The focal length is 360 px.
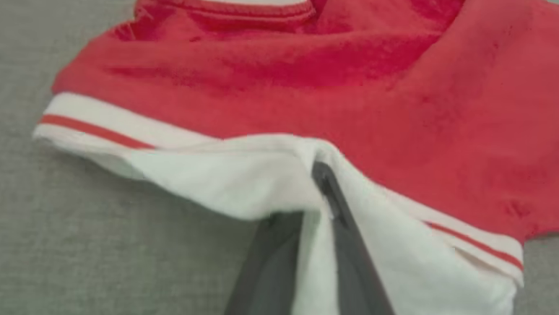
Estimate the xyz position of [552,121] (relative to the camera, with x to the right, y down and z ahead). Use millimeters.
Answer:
(160, -21, 189)

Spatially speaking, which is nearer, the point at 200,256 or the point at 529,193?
the point at 200,256

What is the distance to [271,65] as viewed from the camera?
16.5cm

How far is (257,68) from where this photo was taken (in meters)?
0.16

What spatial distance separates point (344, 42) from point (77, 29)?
11.7cm

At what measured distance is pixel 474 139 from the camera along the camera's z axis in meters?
0.17

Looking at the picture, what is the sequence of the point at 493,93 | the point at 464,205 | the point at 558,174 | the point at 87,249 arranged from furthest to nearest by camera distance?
the point at 493,93 > the point at 558,174 > the point at 464,205 > the point at 87,249

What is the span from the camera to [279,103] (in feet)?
0.53

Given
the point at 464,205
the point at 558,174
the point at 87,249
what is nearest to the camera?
the point at 87,249

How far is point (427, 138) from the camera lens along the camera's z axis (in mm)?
163

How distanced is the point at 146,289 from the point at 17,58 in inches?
3.80

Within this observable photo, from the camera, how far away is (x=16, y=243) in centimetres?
9.9

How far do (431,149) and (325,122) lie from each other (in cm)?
5.3

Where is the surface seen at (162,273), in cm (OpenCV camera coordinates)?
(-3.2, 3.2, 10.2)

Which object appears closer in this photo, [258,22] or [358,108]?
[358,108]

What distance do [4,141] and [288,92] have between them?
4.16 inches

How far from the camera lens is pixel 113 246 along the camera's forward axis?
10.3 cm

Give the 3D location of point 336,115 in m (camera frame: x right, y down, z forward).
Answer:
(0.026, -0.019, 0.158)

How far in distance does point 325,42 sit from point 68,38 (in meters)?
0.11

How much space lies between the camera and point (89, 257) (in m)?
0.10

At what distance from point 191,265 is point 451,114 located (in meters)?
0.14

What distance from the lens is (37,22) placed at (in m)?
0.14
